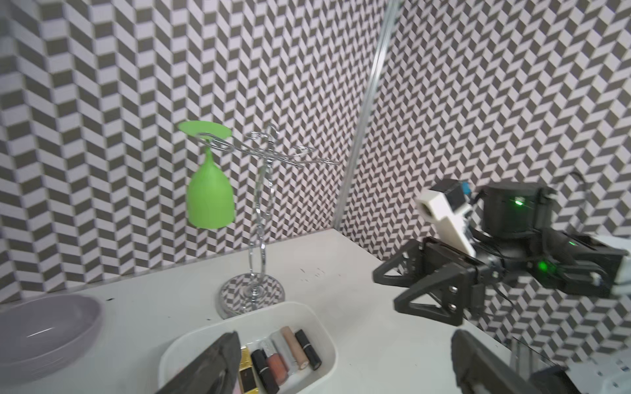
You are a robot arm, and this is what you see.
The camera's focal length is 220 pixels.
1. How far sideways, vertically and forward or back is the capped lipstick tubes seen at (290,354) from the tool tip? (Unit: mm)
In the end effector's own frame, reaching the capped lipstick tubes seen at (290,354) takes a move of 84 millimeters left, 320 millimeters down and 192 millimeters forward.
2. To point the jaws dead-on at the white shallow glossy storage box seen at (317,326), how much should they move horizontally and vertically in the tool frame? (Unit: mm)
The alignment correction needed for the white shallow glossy storage box seen at (317,326) in the end effector's frame is 35 millimeters left and 298 millimeters down.
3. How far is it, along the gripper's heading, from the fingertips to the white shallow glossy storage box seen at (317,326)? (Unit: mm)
In the gripper's forward direction, the gap from the tips to the white shallow glossy storage box seen at (317,326) measures 231 millimeters.
